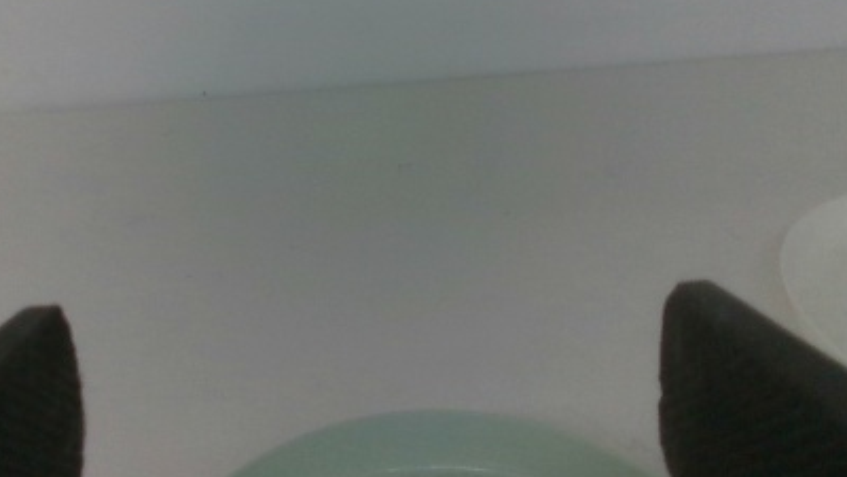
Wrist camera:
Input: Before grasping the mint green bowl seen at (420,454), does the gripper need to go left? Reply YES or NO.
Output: NO
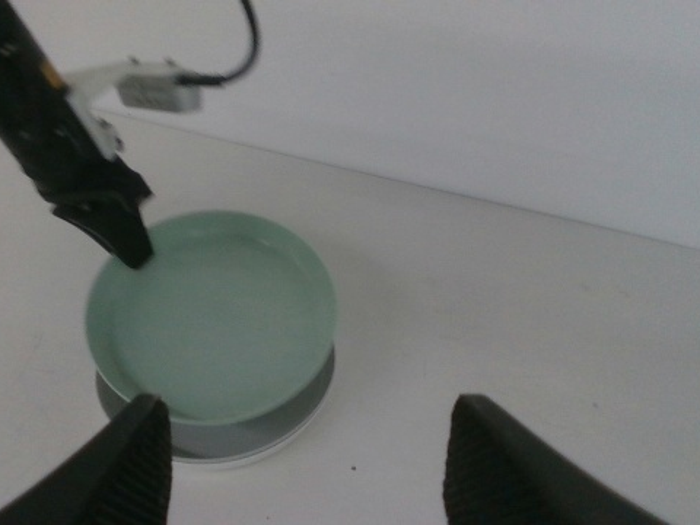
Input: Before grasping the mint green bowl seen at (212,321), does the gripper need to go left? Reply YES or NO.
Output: YES
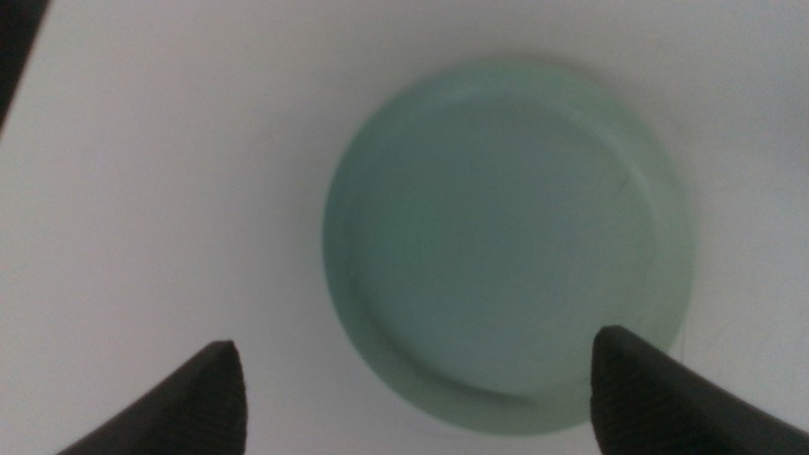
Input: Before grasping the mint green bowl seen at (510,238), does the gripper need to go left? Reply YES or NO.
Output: NO
